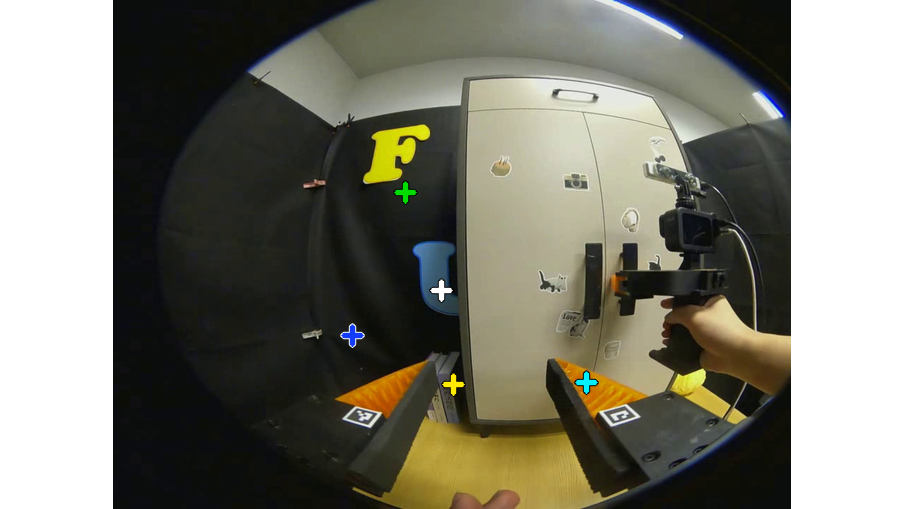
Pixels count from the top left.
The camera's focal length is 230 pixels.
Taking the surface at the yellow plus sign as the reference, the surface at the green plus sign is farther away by 316 mm.
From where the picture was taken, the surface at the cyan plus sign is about 89 mm away.
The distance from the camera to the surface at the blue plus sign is 857 mm.
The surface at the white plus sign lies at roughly 810 mm from the camera.
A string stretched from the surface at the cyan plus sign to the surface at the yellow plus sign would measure 543 mm.
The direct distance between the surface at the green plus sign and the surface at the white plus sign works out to 442 mm.
